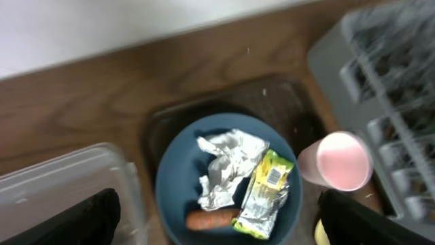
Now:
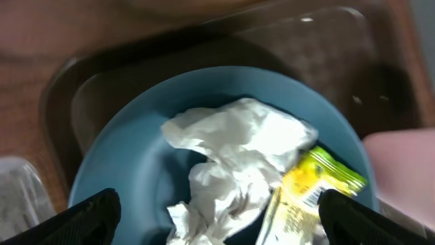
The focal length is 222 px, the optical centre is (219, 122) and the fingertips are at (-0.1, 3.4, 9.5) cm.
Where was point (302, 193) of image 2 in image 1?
[266, 175]
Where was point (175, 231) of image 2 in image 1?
[202, 192]
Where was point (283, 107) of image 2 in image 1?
[252, 132]
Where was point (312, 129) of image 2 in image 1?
[266, 142]
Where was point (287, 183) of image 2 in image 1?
[258, 170]
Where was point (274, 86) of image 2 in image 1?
[246, 122]
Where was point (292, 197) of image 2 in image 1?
[262, 178]
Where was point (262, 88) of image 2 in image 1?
[242, 123]
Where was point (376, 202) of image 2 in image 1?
[300, 177]
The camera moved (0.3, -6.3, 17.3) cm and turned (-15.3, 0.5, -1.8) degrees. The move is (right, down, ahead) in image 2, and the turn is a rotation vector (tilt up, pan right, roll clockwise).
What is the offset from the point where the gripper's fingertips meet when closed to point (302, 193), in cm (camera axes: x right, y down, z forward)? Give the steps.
In image 1: (266, 175)
Lens distortion: small
Without the rotation = (266, 175) rotated by (15.3, -0.5, 1.8) degrees = (262, 116)
Shift in y = 116 - 193 = -77 px
Pixels from centre = 116 - 122 = -6 px
Depth = (focal length * move down - pixels from centre * move ahead) / shift = (222 * (-6.3) - (-6) * 17.3) / (-77) = (-1398.6 - (-103.8)) / (-77) = -1294.8 / (-77) = 16.8 cm
Right of the camera = (x - centre x) * depth / focal length = (302 - 219) * 16.8 / 222 = 6.3 cm
Down from the camera = (y - centre y) * depth / focal length = (193 - 122) * 16.8 / 222 = 5.4 cm
From the fingertips = (right, down, depth) - fingertips = (6.3, 5.4, 16.8) - (-0.1, 3.4, 9.5) = (6.4, 2.0, 7.3) cm
Between the fingers? no
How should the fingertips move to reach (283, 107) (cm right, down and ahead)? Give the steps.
In image 1: (252, 132)
Lens distortion: small
Without the rotation = (252, 132) rotated by (15.3, -0.5, 1.8) degrees = (251, 73)
Shift in y = 73 - 107 = -34 px
Pixels from centre = 73 - 122 = -49 px
Depth = (focal length * move down - pixels from centre * move ahead) / shift = (222 * (-6.3) - (-49) * 17.3) / (-34) = (-1398.6 - (-847.7)) / (-34) = -550.9 / (-34) = 16.2 cm
Right of the camera = (x - centre x) * depth / focal length = (283 - 219) * 16.2 / 222 = 4.7 cm
Down from the camera = (y - centre y) * depth / focal length = (107 - 122) * 16.2 / 222 = -1.1 cm
From the fingertips = (right, down, depth) - fingertips = (4.7, -1.1, 16.2) - (-0.1, 3.4, 9.5) = (4.8, -4.5, 6.7) cm
Between the fingers? no
